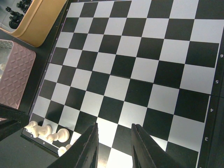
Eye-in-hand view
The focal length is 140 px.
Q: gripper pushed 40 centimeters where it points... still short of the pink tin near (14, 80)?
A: no
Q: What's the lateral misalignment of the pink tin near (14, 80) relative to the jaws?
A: left by 20.0 centimeters
